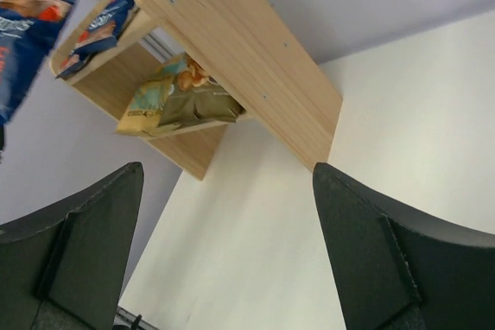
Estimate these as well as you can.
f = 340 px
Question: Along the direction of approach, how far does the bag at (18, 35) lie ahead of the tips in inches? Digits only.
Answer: 10.6

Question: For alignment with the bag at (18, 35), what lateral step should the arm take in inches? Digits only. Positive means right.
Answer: -10.1

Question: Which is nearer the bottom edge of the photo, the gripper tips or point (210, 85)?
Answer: the gripper tips

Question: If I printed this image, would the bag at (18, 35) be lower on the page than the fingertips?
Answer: no

